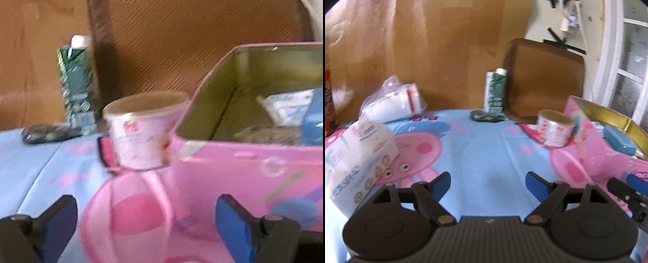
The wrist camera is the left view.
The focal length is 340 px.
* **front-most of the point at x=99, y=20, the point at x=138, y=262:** the point at x=138, y=262
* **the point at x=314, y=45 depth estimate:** 429mm
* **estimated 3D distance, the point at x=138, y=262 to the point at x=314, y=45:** 369mm
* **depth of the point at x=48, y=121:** 592mm
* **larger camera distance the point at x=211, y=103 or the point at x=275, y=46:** the point at x=275, y=46
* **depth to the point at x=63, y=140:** 456mm
